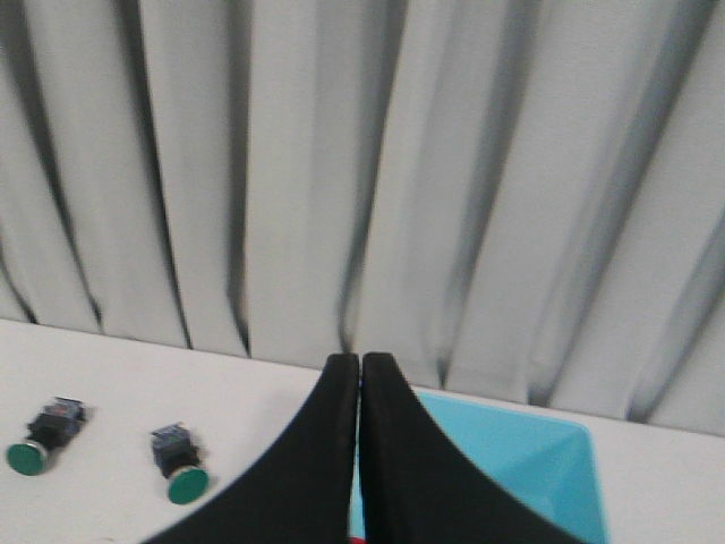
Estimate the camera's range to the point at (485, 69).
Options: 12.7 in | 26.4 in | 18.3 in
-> 18.3 in
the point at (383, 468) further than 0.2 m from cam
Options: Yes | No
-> No
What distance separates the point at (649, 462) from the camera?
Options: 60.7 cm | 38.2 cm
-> 60.7 cm
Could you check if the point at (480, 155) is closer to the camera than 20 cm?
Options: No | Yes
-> No
